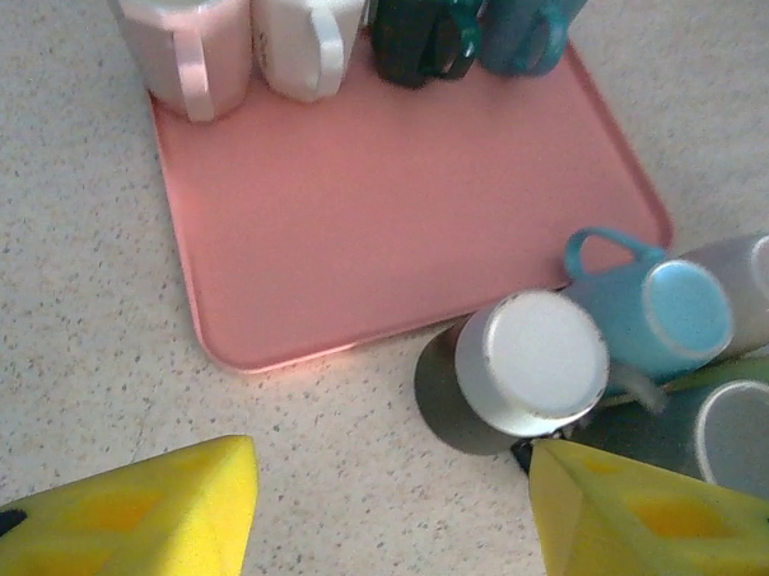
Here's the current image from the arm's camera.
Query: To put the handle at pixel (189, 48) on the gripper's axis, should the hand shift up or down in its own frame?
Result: In the gripper's own frame, pointing straight at the handle at pixel (189, 48) requires the gripper to move up.
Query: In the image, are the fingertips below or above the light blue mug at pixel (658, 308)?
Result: The fingertips appear below the light blue mug at pixel (658, 308) in the image.
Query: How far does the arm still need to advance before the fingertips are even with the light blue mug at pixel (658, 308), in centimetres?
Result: Something like 16.3 centimetres.
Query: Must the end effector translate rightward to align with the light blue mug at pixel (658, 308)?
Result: Yes
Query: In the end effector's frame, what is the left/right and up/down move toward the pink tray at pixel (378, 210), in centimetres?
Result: Move 1.2 centimetres to the left and 4.8 centimetres down.
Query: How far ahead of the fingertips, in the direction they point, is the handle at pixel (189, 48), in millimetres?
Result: 233 millimetres more.
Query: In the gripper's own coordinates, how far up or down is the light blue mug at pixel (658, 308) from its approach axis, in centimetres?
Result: Go 5.9 centimetres down.
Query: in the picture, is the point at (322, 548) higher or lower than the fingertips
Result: In the picture, the point at (322, 548) appears lower than the fingertips.
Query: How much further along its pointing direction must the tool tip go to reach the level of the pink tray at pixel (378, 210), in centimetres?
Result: Around 28.9 centimetres forward.
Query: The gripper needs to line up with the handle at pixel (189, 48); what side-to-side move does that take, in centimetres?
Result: Close to 11.5 centimetres to the left.
